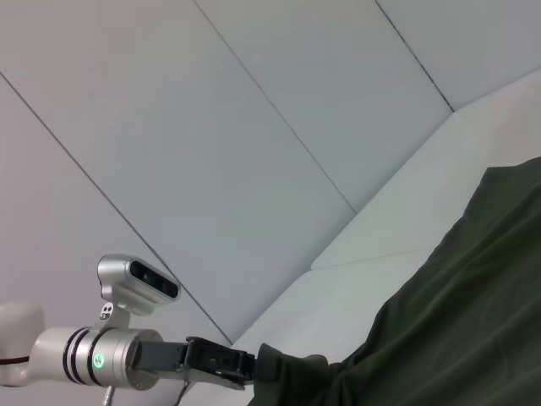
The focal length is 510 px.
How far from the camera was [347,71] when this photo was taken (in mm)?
1182

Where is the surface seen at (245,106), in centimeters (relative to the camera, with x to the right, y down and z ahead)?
(-6.2, -20.8, 107.7)

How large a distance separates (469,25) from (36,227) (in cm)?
95.6

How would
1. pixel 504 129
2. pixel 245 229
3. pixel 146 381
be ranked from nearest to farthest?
1. pixel 146 381
2. pixel 504 129
3. pixel 245 229

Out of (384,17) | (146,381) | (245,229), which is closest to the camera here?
(146,381)

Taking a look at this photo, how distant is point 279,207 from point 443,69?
53.2 centimetres

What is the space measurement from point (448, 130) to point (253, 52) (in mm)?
467

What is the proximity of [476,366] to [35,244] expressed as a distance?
2.454 ft

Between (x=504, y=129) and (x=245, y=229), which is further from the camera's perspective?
(x=245, y=229)

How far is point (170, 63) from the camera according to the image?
1034 millimetres

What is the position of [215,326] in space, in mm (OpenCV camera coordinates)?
(-113, 227, 963)

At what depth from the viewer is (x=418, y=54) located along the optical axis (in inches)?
48.98

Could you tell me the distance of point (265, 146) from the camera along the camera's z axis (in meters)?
1.078

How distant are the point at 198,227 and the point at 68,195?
0.787 ft

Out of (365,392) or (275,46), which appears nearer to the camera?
(365,392)

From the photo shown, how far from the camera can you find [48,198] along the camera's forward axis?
35.79 inches

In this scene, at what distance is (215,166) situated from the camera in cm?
103.1

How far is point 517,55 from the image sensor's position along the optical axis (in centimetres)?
107.5

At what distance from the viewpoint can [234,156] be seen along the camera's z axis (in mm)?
1050

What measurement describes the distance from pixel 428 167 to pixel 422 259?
38.0 cm

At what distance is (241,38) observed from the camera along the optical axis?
1099 millimetres

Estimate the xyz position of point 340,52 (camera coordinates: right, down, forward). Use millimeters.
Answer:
(150, -352, 1183)
